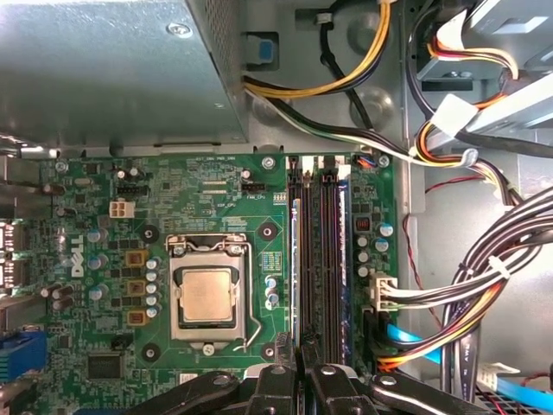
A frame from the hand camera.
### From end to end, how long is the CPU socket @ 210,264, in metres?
0.07 metres

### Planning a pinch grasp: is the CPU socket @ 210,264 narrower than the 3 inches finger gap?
Yep

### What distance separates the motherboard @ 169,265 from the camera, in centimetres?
22 centimetres

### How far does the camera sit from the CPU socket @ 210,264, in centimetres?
21 centimetres

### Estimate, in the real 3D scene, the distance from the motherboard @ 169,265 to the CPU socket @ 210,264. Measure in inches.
1 inch

